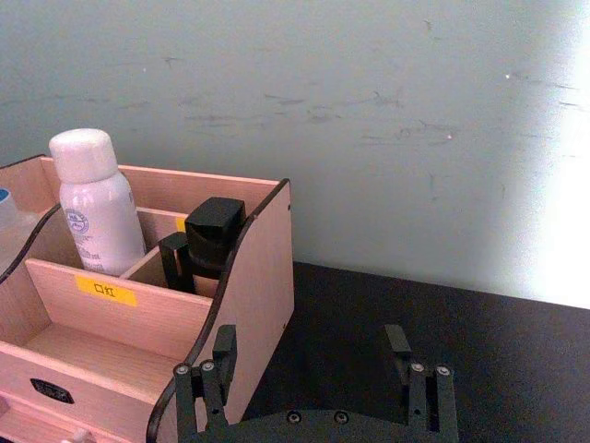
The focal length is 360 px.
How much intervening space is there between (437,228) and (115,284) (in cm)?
29.7

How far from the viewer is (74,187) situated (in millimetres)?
228

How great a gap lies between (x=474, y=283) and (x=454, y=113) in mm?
181

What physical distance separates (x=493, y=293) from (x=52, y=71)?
55.5 centimetres

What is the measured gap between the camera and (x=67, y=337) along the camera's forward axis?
0.899 ft

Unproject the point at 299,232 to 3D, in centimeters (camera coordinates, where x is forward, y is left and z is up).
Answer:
(42.5, -0.8, -1.2)

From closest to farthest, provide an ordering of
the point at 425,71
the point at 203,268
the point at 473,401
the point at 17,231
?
1. the point at 203,268
2. the point at 473,401
3. the point at 425,71
4. the point at 17,231

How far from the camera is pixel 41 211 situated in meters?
0.380

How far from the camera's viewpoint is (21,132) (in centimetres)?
49.3

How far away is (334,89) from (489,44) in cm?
13.0

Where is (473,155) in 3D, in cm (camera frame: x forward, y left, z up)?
(32.6, -16.3, 6.0)

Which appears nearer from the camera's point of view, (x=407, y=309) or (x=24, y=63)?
(x=407, y=309)

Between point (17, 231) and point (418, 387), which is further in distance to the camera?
point (17, 231)

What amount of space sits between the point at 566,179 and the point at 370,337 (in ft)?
0.717

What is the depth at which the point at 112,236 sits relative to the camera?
0.244 metres

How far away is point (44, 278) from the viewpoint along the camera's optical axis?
0.261 metres

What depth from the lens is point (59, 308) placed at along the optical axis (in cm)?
27.4

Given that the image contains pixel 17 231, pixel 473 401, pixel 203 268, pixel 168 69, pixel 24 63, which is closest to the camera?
pixel 203 268

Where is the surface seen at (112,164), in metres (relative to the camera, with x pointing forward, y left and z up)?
(0.237, 0.118, 0.037)

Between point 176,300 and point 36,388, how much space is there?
0.313 ft

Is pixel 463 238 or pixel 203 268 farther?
pixel 463 238

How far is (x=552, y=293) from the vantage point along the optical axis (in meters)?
0.361

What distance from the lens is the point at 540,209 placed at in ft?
1.079
